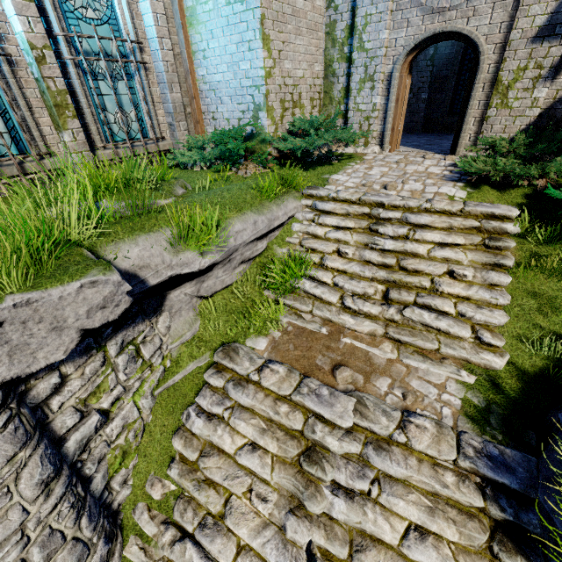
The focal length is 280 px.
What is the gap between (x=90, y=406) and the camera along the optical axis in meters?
4.03

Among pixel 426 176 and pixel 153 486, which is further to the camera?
pixel 426 176

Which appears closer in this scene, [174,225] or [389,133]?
[174,225]

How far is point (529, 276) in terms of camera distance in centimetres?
500

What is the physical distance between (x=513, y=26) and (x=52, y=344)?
10.5 meters

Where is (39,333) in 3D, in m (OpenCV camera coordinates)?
(-2.48, 0.54, 2.90)

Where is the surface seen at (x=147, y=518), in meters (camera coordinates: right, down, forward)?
(-2.01, 3.59, 4.24)

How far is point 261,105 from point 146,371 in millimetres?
7289

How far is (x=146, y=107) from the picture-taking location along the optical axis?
784 cm

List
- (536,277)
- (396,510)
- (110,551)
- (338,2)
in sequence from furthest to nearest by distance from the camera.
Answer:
(338,2) → (536,277) → (110,551) → (396,510)

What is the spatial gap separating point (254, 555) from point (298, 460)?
1252 millimetres

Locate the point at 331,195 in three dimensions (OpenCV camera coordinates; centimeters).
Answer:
(124, -210, 689)

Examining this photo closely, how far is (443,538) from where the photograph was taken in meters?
3.36

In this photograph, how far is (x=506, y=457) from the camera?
352 cm

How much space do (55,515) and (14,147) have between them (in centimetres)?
721

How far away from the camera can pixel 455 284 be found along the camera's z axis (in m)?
5.13

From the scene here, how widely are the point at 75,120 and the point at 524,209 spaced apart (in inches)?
393

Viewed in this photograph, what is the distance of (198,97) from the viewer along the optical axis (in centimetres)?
893

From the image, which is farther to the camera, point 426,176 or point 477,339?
point 426,176

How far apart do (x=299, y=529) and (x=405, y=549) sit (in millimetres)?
1272

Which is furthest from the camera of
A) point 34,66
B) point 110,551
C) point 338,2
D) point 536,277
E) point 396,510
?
point 338,2

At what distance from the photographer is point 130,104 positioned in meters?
7.79

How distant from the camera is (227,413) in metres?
4.59
